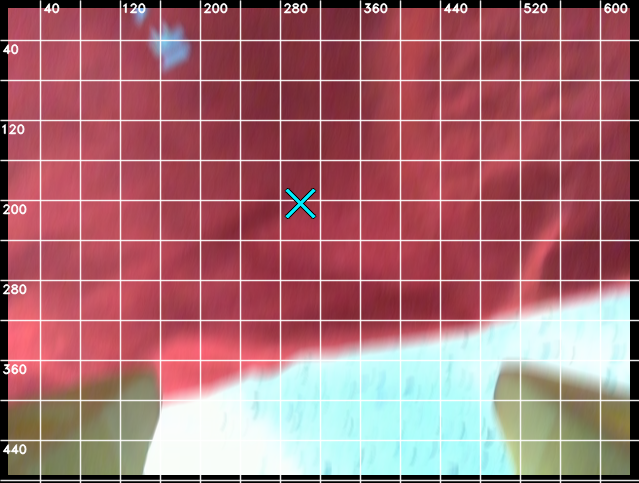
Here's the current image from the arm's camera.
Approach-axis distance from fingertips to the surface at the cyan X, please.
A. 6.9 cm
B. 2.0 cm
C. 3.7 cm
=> C
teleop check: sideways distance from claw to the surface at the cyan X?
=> Left by 0.8 cm.
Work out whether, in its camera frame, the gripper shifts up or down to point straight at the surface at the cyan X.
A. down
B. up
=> B
